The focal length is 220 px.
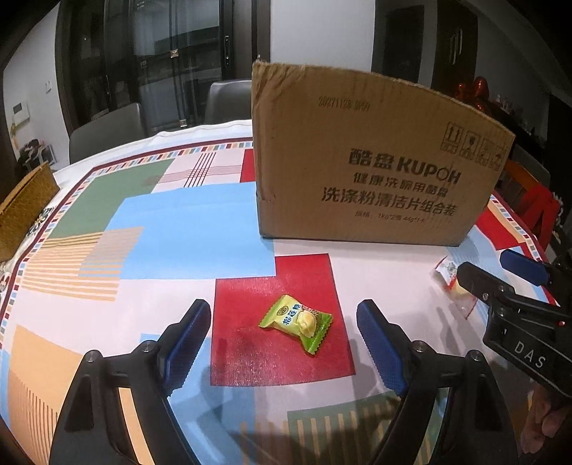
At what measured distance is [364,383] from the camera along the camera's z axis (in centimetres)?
11.6

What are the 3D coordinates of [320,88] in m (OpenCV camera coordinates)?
(0.022, -0.092, 0.106)

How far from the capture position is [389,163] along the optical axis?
138mm

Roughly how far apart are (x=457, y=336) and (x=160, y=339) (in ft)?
0.684

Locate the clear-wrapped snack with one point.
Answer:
(451,282)

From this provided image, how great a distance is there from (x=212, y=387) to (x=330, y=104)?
0.192 meters

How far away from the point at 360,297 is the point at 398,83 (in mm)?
156

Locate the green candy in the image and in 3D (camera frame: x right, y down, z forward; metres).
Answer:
(296, 323), at (0.009, 0.052, 0.137)

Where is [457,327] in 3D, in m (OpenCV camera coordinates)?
(0.151, 0.073, 0.135)

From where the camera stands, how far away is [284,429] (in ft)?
0.318

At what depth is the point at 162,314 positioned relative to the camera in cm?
14.8

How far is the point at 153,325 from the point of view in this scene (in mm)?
141

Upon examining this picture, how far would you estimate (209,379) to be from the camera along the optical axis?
117mm

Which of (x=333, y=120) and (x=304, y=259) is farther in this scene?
(x=304, y=259)

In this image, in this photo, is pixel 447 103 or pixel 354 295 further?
pixel 354 295

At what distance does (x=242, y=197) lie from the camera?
25.4 cm

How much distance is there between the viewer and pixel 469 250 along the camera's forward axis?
0.196 metres

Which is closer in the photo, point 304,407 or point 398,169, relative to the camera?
point 304,407

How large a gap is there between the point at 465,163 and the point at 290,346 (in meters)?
0.196

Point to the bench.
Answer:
(150, 229)
